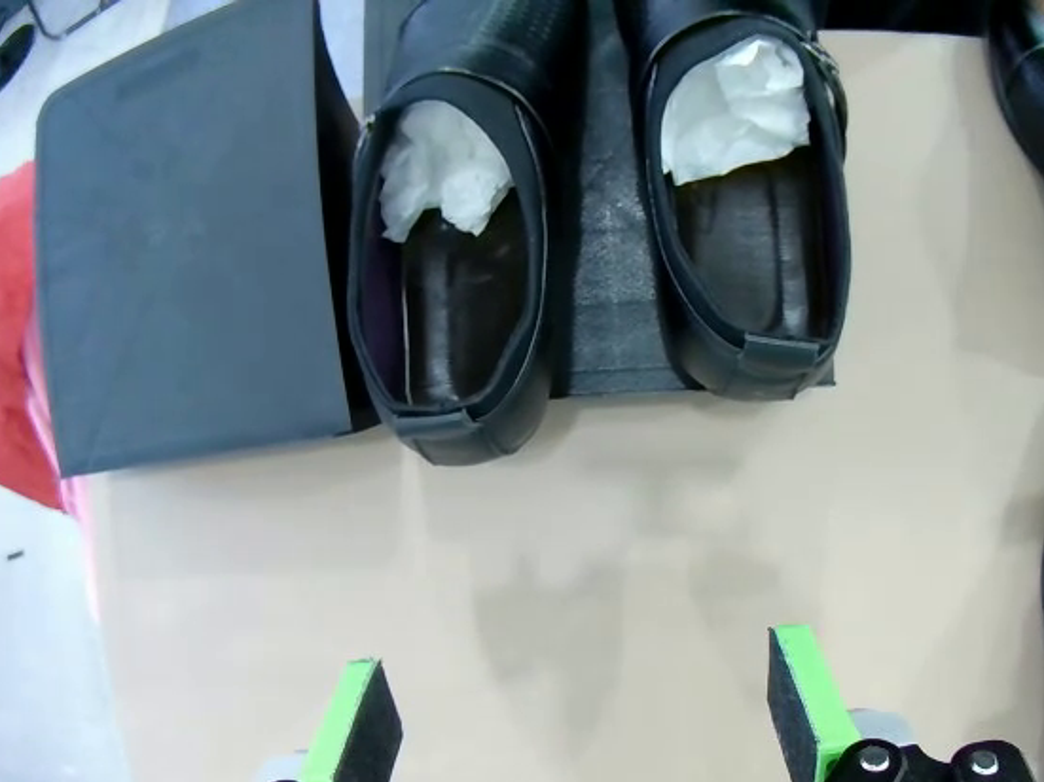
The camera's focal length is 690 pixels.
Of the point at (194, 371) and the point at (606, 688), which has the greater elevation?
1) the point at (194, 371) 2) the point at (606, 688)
1)
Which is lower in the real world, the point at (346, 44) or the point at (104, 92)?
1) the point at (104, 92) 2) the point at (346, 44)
2)
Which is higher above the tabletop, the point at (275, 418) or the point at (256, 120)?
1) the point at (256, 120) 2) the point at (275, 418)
1)
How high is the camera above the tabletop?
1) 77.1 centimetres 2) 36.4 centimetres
2)
